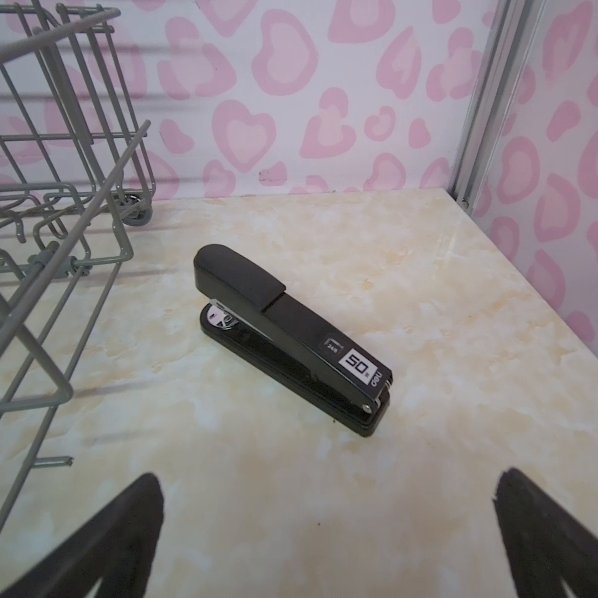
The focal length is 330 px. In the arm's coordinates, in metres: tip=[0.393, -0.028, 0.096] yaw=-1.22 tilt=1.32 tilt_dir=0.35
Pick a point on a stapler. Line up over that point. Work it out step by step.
Stapler: at (251, 316)
Going straight down, the gripper lands at: (319, 576)
Error right in the image ≈ -0.044 m
Error up in the image ≈ 0.114 m
Image right, in the arm's axes = (cos(yaw), sin(yaw)) = (cos(-1.22), sin(-1.22)) = (0.344, -0.939)
Image up, in the arm's axes = (-sin(yaw), cos(yaw)) = (0.939, 0.344)
Move = error right × image right + error up × image up = -0.044 × (0.344, -0.939) + 0.114 × (0.939, 0.344) = (0.092, 0.081) m
New position = tip + move = (0.393, -0.028) + (0.092, 0.081) = (0.485, 0.053) m
Length of the move = √(0.092² + 0.081²) = 0.123 m
Lined up before the move (within 0.02 m)? 0.123 ≥ 0.02, so no
